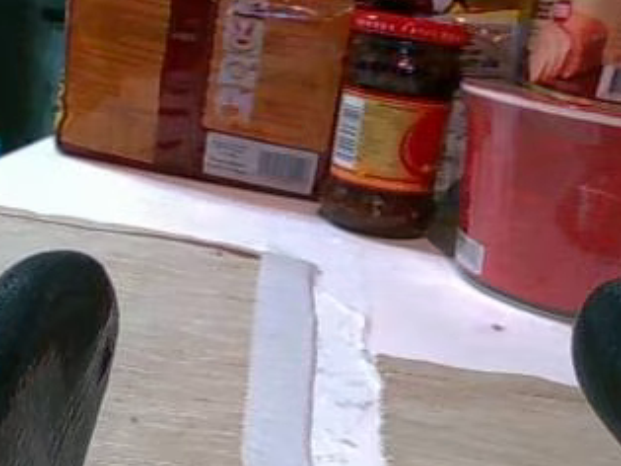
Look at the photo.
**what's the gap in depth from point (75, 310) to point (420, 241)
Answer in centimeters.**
33.6

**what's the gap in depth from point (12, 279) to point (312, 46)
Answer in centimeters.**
35.5

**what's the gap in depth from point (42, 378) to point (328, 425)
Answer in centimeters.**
14.2

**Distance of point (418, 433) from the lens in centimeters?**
21.9

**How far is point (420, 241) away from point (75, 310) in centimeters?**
34.6

